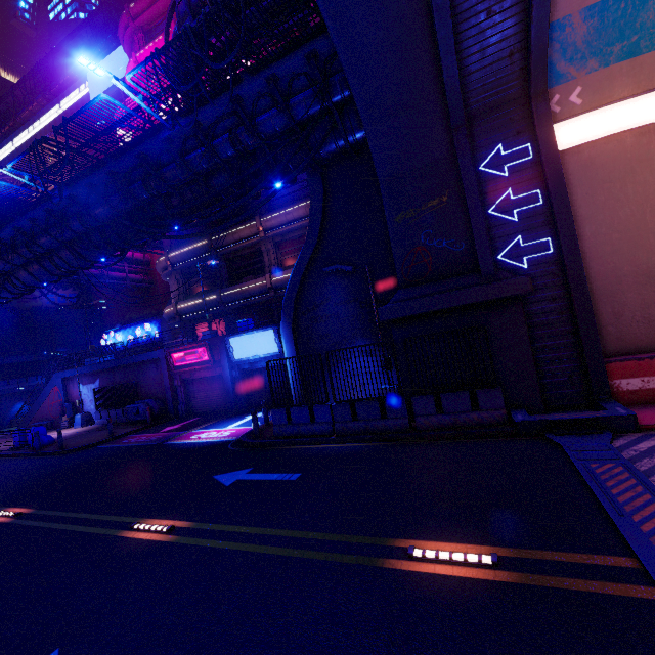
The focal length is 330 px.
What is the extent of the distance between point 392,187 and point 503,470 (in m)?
9.11

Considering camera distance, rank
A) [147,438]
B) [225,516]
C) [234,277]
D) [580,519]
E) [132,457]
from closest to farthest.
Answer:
[580,519], [225,516], [132,457], [147,438], [234,277]

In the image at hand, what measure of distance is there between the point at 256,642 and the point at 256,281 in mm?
23357

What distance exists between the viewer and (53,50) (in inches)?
1693

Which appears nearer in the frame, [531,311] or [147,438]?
[531,311]

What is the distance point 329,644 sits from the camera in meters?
3.66

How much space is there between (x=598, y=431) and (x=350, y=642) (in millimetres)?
7256

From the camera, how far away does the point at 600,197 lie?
955cm

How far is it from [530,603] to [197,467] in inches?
389

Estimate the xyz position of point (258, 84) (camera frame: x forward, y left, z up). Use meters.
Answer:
(11.08, 2.34, 8.22)

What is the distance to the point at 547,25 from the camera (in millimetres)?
8078

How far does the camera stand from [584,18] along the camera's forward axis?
8.37 m

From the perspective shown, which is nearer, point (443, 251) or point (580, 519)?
point (580, 519)

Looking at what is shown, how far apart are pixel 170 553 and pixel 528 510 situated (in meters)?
6.36

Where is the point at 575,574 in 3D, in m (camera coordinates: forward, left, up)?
(3.98, -3.02, -3.01)

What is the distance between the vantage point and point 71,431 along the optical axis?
24219mm

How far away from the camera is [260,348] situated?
19.1 meters

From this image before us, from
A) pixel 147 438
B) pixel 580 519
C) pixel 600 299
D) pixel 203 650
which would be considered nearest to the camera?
pixel 203 650

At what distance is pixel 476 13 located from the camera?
8.16 m

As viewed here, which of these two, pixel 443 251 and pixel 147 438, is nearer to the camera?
pixel 443 251

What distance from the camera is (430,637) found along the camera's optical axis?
3.53 m

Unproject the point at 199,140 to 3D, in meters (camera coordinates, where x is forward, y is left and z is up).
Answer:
(13.44, 5.27, 7.66)

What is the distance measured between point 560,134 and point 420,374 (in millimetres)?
8554
